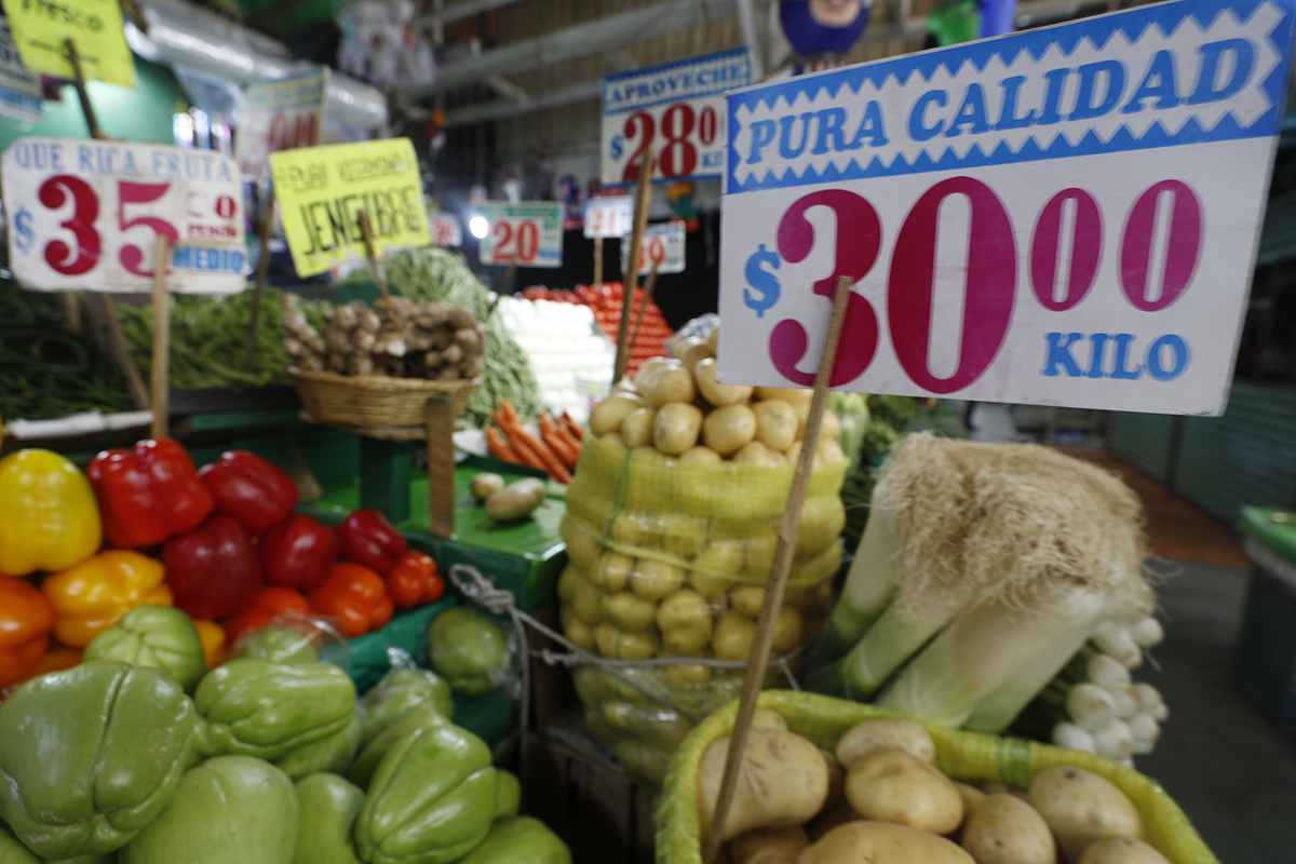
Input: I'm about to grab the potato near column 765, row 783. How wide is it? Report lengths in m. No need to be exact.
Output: The potato near column 765, row 783: about 0.07 meters.
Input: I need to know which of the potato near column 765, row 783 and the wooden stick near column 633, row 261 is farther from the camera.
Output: The wooden stick, it's more distant.
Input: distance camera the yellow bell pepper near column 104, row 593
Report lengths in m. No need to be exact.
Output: 0.62 meters from the camera.
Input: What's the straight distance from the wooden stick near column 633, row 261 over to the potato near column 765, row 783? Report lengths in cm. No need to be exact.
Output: roughly 56 centimeters
